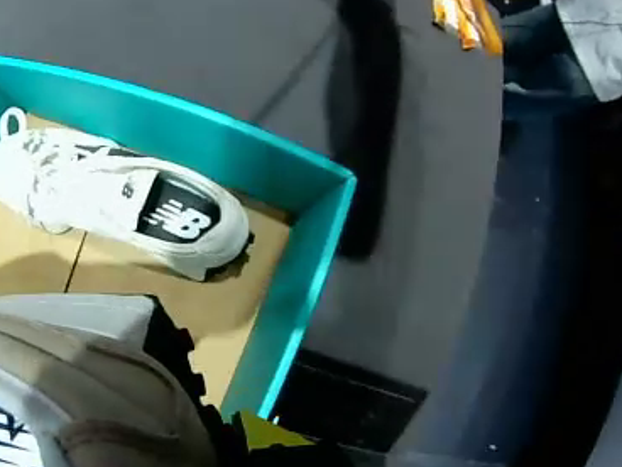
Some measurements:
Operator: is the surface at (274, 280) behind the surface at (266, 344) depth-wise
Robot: yep
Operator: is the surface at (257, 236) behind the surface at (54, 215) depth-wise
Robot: yep
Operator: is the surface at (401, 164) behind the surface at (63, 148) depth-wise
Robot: yep
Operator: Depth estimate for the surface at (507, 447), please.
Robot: 1517 mm
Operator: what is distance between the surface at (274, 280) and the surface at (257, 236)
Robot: 52 mm
